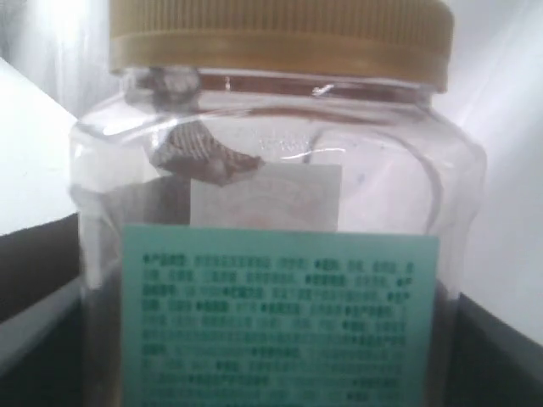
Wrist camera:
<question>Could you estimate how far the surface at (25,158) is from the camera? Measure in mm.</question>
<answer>643 mm.</answer>
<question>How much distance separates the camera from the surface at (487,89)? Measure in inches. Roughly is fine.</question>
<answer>17 in.</answer>
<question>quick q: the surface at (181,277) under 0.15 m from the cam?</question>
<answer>Yes.</answer>
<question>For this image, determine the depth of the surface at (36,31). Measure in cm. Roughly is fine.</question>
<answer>97 cm.</answer>
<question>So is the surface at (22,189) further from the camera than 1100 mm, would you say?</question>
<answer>No.</answer>
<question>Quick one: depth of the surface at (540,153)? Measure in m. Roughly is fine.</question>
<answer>0.43 m.</answer>
